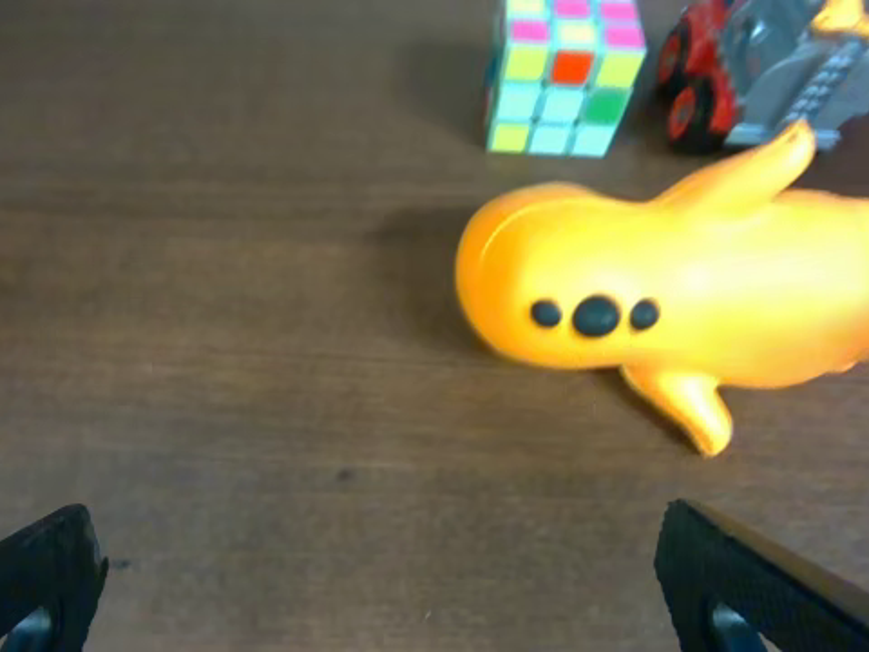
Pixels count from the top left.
> The orange toy animal at x=694, y=288, left of the hand or right of it?
Right.
> lateral offset of the colourful puzzle cube at x=565, y=73 from the gripper fingers? Roughly is fine. Spell it out.
Eight centimetres right.
> How far left or right should I steer the arm to line up with the small toy truck at x=775, y=73? Roughly is fine. Spell it out.
Fifteen centimetres right.
> How far must the jaws travel forward to reach the level of the orange toy animal at x=694, y=288? Roughly is fine. Spell it out.
Nine centimetres.
